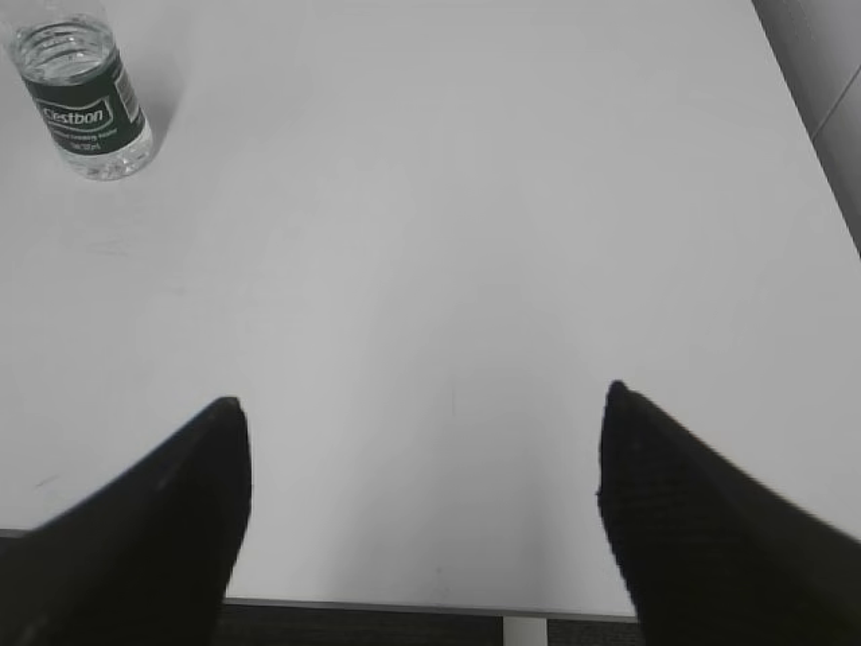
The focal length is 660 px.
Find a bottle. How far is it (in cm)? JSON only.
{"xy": [84, 96], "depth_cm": 38.0}
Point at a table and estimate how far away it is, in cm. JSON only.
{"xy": [443, 242], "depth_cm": 42.9}
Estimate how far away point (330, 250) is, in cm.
41.8
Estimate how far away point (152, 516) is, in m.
0.082
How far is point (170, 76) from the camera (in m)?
0.500
